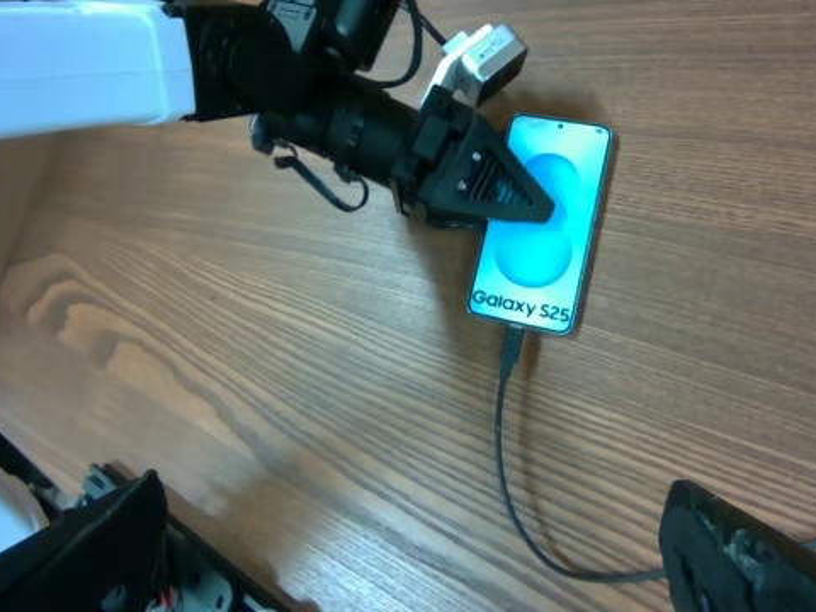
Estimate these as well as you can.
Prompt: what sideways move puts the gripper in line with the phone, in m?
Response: right: 0.078 m

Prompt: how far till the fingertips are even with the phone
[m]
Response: about 0.278 m

